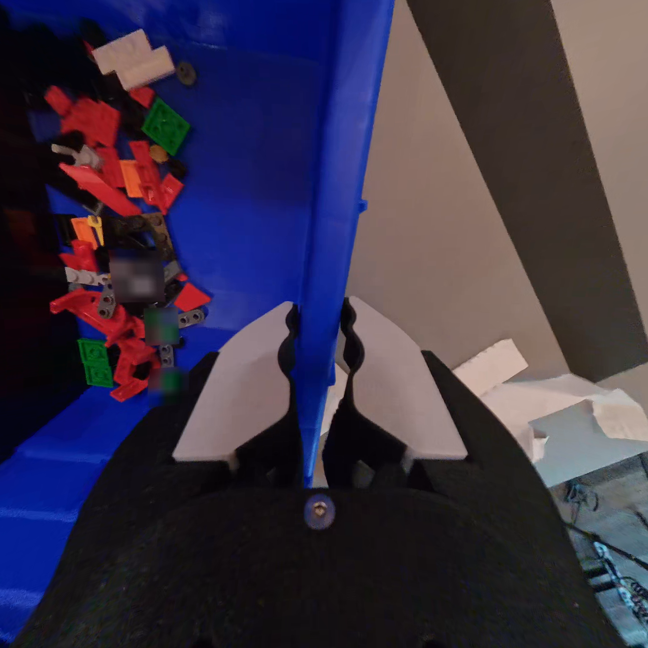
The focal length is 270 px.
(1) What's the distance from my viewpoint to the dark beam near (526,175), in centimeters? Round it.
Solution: Roughly 14 cm.
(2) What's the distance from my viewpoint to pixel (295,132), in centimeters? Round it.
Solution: Roughly 13 cm.
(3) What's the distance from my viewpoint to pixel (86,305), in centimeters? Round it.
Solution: Roughly 15 cm.
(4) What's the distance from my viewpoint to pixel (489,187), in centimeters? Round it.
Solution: Roughly 14 cm.
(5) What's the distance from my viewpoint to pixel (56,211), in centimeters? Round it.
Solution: Roughly 14 cm.
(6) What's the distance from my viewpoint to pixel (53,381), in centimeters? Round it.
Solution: Roughly 15 cm.
